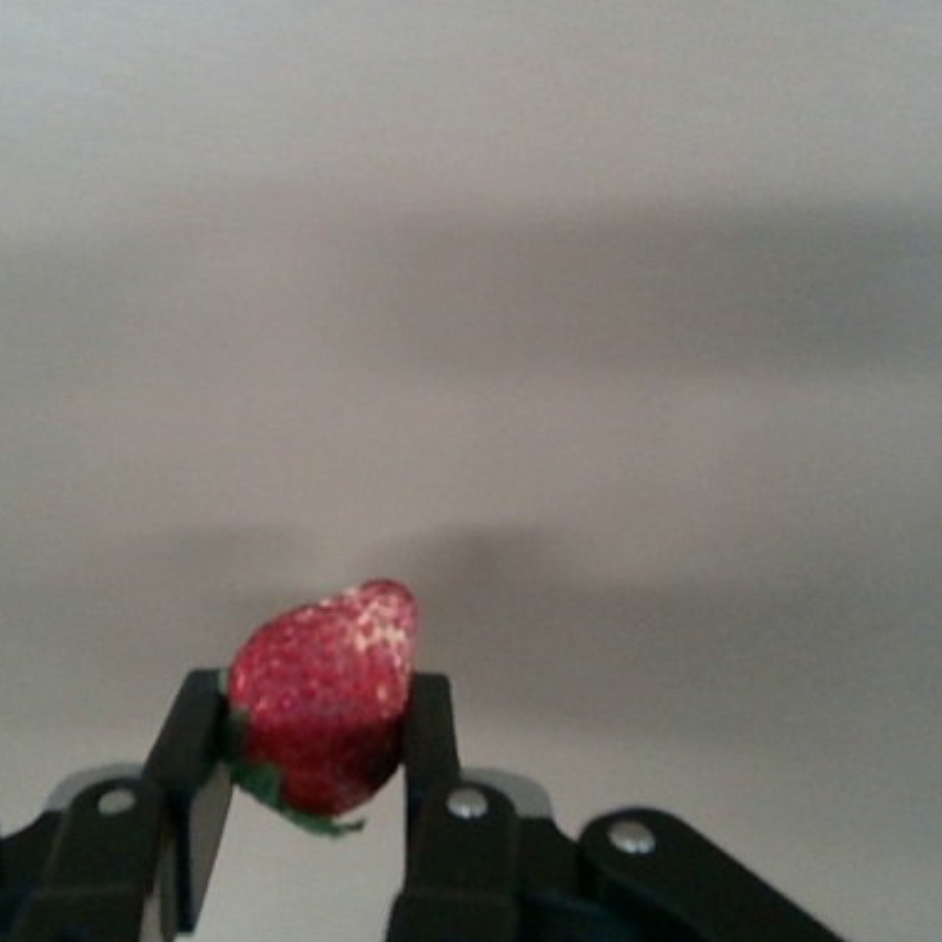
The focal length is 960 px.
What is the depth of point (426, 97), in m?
0.178
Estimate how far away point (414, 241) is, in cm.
18.5
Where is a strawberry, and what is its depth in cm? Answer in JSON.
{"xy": [315, 688], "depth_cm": 13.3}
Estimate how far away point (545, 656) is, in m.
0.207
